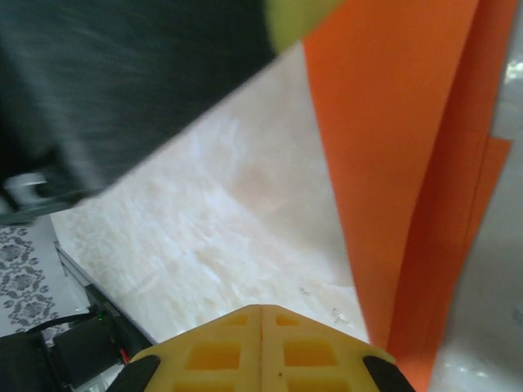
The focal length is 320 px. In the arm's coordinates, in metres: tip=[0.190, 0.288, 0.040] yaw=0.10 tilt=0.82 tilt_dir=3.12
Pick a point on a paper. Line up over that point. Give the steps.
Paper: at (400, 163)
Spot straight below the gripper: (327, 278)
Offset right in the picture ≈ 0.021 m
Offset up in the picture ≈ 0.045 m
Picture right, in the arm's axes = (cos(yaw), sin(yaw)) = (cos(0.10), sin(0.10)) = (0.995, 0.100)
Picture up, in the arm's axes = (-sin(yaw), cos(yaw)) = (-0.100, 0.995)
Move = offset right × picture right + offset up × picture up = 0.021 × (0.995, 0.100) + 0.045 × (-0.100, 0.995) = (0.016, 0.047) m
Target = tip + move = (0.190, 0.288) + (0.016, 0.047) = (0.206, 0.335) m
Length of the move = √(0.016² + 0.047²) = 0.050 m
Already lined up (within 0.02 m)? 0.050 ≥ 0.02, so no
